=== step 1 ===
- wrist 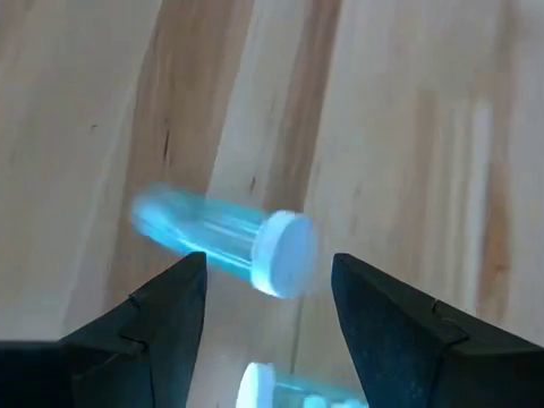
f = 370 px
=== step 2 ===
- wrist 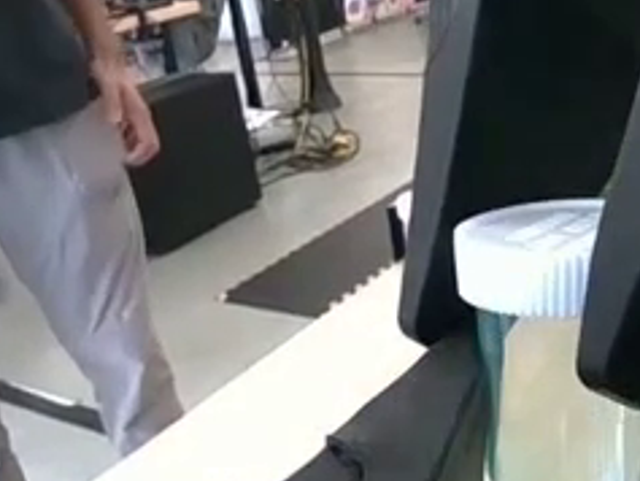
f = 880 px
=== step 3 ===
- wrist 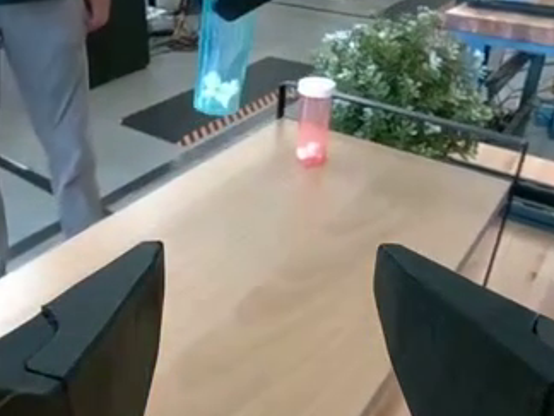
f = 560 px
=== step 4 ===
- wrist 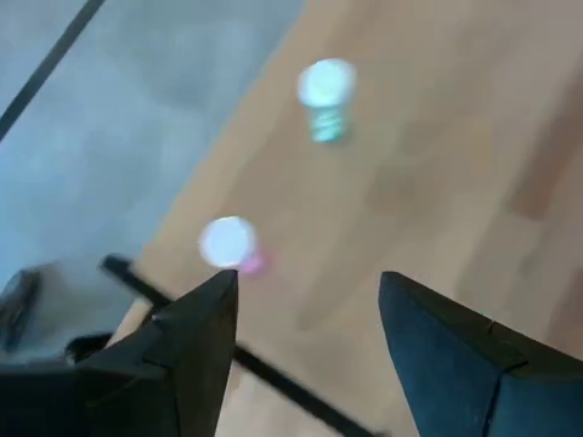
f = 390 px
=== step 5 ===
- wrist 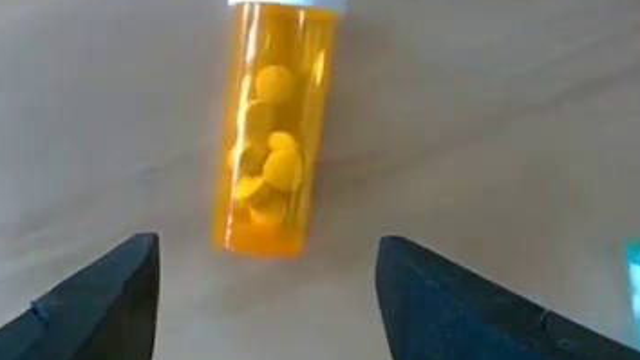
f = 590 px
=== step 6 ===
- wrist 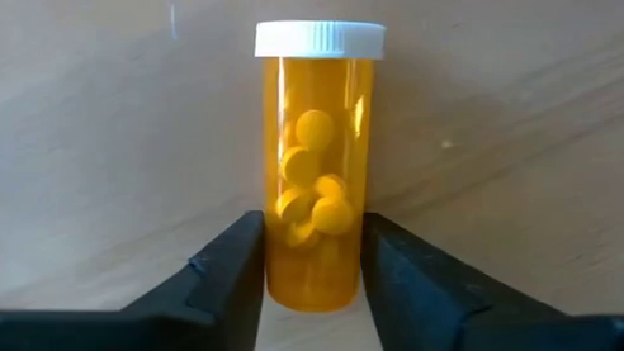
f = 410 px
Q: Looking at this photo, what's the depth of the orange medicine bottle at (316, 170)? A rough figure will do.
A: 0.09 m
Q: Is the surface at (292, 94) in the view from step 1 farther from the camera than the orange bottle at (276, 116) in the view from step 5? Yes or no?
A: yes
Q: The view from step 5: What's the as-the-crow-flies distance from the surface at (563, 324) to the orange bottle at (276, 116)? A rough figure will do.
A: 0.08 m
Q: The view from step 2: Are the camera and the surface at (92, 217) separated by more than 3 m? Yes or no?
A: no
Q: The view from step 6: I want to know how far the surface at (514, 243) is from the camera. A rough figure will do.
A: 0.12 m
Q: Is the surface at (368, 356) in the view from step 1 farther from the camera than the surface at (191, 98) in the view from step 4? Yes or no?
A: no
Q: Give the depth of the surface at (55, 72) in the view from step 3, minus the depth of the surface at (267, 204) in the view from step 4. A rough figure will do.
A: 0.94 m
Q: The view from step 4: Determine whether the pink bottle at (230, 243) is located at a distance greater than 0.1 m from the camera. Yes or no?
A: yes
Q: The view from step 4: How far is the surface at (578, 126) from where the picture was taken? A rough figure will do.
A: 0.41 m
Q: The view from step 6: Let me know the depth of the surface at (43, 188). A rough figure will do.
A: 0.11 m
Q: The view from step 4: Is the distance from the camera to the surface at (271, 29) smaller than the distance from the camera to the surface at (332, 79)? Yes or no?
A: no
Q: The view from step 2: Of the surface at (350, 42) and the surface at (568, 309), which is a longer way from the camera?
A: the surface at (350, 42)
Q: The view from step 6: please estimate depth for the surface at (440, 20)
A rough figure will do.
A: 0.10 m
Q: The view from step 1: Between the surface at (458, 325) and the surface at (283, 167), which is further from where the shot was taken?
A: the surface at (283, 167)
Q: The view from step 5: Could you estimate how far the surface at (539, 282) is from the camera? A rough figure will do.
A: 0.18 m
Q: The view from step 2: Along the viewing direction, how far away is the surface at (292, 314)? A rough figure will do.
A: 2.76 m
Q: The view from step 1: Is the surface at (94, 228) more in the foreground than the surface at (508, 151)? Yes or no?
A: yes
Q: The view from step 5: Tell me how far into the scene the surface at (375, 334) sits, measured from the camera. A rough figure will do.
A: 0.17 m
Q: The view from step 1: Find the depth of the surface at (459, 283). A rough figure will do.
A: 0.18 m
